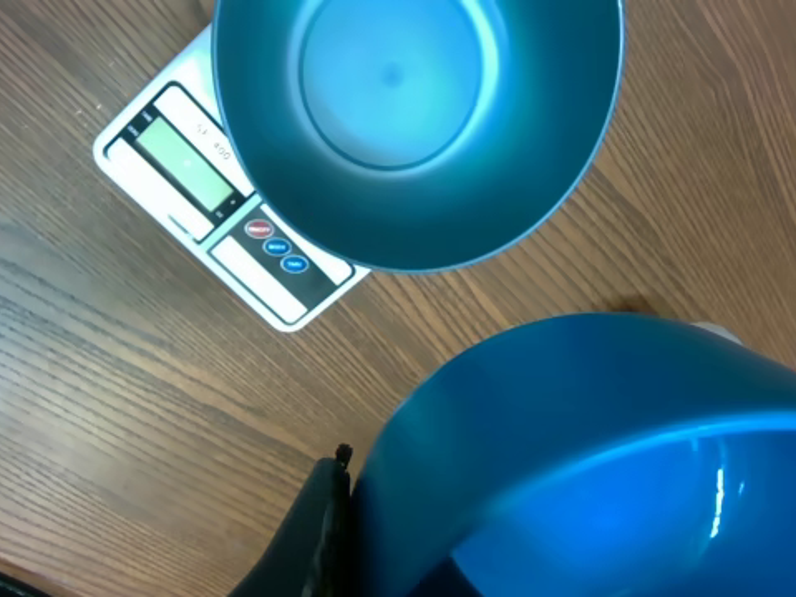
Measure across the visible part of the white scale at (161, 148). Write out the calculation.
Actual size ≈ 15.1 cm
Edge pixels: (146, 87), (342, 294)
Size in pixels = √((342 − 146)² + (294 − 87)²) = 285 px
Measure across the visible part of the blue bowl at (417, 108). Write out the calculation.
Actual size ≈ 15.8 cm
Edge pixels: (231, 135), (601, 135)
Size in pixels = 601 − 231 = 370 px
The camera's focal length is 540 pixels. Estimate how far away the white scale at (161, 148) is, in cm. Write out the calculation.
Depth = focal length × actual size ÷ size in pixels = 540 × 15.1 ÷ 285 = 28.6 cm
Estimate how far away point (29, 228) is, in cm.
29.4
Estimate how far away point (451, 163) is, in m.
0.28
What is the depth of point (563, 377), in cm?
7.5
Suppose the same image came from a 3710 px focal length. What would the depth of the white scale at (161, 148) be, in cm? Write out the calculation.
Depth = focal length × actual size ÷ size in pixels = 3710 × 15.1 ÷ 285 = 196.6 cm
